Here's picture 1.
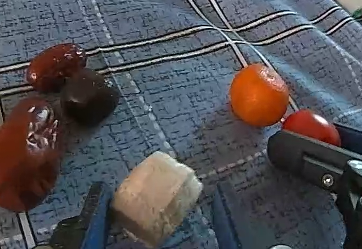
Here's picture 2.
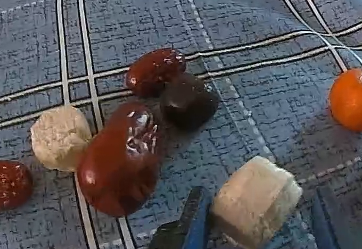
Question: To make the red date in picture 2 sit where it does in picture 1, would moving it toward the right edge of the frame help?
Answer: no

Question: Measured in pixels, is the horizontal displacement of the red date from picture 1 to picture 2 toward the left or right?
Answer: right

